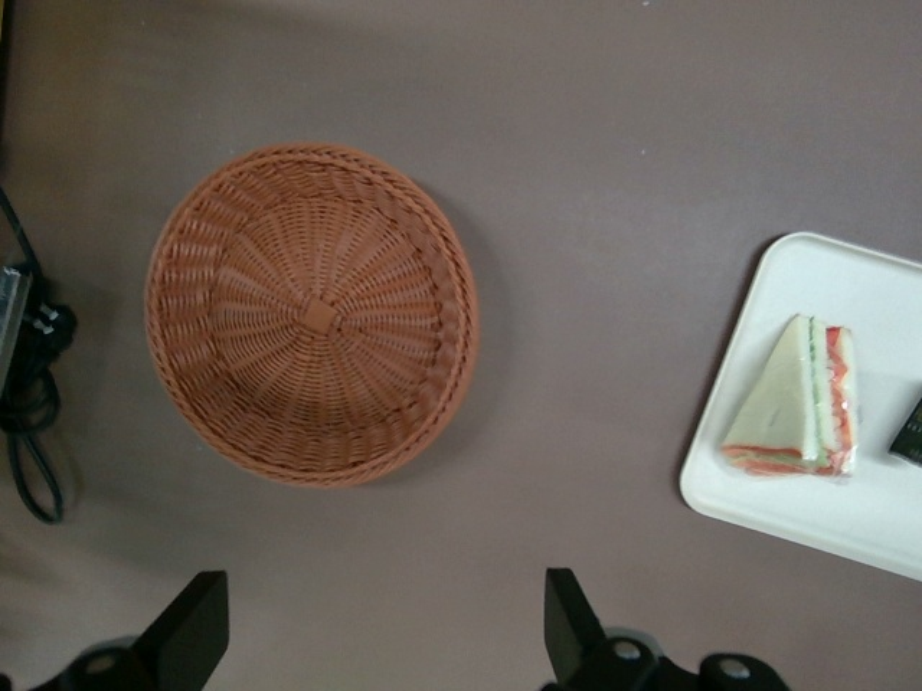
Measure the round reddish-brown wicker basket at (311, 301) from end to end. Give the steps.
Real size ≈ 28.7 cm
Endpoints: (311, 144), (311, 484)
Apparent size = 484 − 144 = 340 px
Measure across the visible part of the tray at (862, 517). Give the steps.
Real size ≈ 26.8 cm
Endpoints: (796, 542), (884, 254)
Apparent size = √((884 − 796)² + (542 − 254)²) = 301 px
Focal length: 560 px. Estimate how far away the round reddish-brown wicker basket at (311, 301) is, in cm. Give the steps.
Distance = focal length × real size / apparent size = 560 × 28.7 / 340 = 47.3 cm
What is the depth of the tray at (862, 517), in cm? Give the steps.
Distance = focal length × real size / apparent size = 560 × 26.8 / 301 = 49.9 cm
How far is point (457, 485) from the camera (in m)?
0.54
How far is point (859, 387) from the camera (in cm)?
49.2
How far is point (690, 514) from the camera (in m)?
0.52
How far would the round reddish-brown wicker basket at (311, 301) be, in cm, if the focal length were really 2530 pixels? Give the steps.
Distance = focal length × real size / apparent size = 2530 × 28.7 / 340 = 213.6 cm
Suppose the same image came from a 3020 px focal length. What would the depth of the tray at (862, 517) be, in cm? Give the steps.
Distance = focal length × real size / apparent size = 3020 × 26.8 / 301 = 268.9 cm
